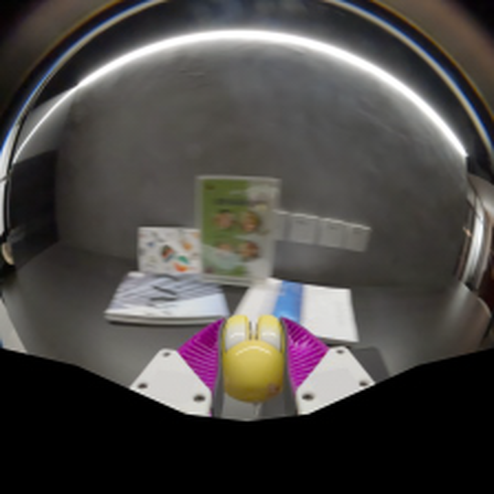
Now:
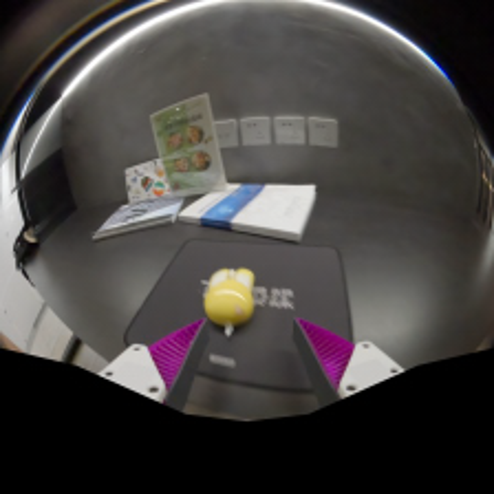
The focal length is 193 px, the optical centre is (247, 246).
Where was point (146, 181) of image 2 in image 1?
[167, 251]
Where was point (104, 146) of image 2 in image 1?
[113, 183]
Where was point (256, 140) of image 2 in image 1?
[301, 238]
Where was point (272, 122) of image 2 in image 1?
[318, 223]
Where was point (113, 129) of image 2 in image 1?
[131, 166]
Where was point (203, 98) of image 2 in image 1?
[274, 184]
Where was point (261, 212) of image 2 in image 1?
[320, 321]
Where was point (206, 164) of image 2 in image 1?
[252, 256]
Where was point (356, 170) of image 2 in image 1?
[371, 270]
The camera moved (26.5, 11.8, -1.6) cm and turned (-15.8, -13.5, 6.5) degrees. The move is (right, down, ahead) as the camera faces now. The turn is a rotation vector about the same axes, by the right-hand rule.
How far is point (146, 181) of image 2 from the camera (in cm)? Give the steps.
Same point in image 1: (167, 251)
Lens distortion: too large to triangulate
Depth by eye ≈ 64.1 cm
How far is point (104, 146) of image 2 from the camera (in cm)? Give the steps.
Same point in image 1: (113, 183)
Lens distortion: too large to triangulate
Depth by eye ≈ 60.5 cm
